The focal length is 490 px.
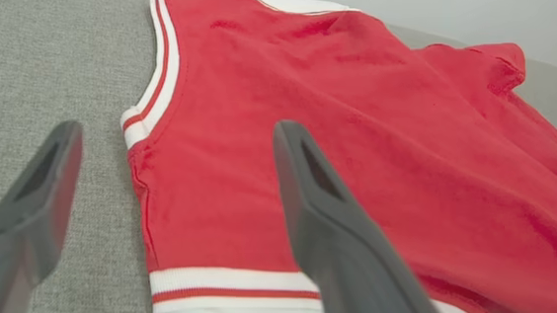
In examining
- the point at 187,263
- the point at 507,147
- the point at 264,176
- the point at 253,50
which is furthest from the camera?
the point at 507,147

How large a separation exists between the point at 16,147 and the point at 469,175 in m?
0.248

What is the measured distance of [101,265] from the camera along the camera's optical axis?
19.1 cm

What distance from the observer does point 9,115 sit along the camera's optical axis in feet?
0.694

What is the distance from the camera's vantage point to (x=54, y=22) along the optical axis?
272mm

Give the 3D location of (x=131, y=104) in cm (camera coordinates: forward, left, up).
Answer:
(25.2, 7.8, 2.7)

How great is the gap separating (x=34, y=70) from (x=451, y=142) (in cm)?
26.1

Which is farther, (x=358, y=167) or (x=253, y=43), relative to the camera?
(x=253, y=43)

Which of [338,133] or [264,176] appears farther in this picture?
[338,133]

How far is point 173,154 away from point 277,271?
0.072 metres

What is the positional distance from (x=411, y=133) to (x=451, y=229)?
6.3 centimetres

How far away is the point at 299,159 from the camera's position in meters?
0.094

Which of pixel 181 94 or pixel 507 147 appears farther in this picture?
pixel 507 147

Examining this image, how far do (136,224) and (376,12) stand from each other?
57.9cm

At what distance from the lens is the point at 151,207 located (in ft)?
0.694

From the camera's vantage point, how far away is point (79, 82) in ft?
0.805

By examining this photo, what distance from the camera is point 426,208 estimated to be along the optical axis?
0.963ft

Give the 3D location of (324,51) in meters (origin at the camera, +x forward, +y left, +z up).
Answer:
(0.355, -0.032, 0.075)

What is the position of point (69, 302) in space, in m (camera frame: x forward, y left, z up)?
(0.178, 0.078, -0.055)

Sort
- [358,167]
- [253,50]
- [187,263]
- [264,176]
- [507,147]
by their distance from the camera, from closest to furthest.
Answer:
1. [187,263]
2. [264,176]
3. [358,167]
4. [253,50]
5. [507,147]

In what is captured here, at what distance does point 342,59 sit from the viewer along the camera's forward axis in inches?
13.84

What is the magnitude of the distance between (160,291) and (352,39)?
245 millimetres

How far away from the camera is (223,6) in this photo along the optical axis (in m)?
0.350
